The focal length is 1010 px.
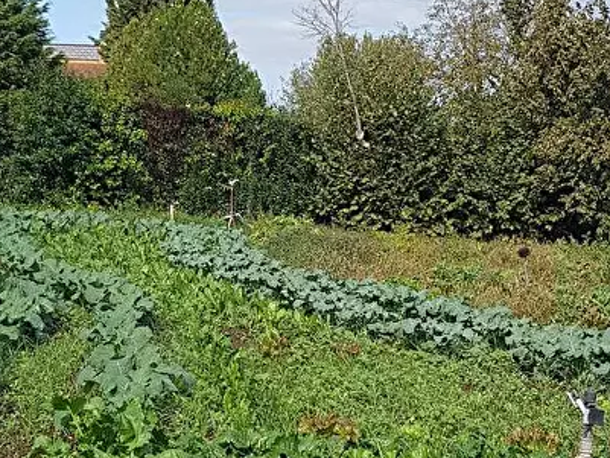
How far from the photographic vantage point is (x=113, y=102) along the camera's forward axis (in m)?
18.2

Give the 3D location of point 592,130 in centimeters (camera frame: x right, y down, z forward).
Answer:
(409, -140, 1523)

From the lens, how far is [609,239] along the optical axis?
50.7 feet

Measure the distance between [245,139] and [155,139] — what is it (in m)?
1.67

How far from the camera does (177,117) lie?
1847cm

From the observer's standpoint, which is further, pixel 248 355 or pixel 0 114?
pixel 0 114

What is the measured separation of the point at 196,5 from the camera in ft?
76.2

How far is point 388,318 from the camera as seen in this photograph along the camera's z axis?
26.5 ft

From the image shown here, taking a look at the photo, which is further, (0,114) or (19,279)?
(0,114)

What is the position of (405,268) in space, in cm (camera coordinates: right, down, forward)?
(119, 49, 1239)

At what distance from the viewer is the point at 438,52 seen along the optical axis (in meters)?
27.9

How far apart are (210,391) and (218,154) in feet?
41.9

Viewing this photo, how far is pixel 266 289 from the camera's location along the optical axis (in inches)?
369

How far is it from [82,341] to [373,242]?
8208 millimetres

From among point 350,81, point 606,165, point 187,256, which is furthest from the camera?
point 350,81

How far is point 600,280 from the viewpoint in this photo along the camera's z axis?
11212 mm

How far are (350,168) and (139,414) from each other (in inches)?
530

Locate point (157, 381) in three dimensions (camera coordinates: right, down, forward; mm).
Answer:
(-707, 729, 4772)

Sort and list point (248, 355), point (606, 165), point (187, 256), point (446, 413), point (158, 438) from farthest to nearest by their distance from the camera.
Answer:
point (606, 165), point (187, 256), point (248, 355), point (446, 413), point (158, 438)

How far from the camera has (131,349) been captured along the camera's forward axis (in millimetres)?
5443

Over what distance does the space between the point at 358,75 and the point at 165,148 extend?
7.50 meters

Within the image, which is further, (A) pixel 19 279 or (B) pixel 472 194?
(B) pixel 472 194

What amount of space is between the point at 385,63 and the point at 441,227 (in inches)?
364
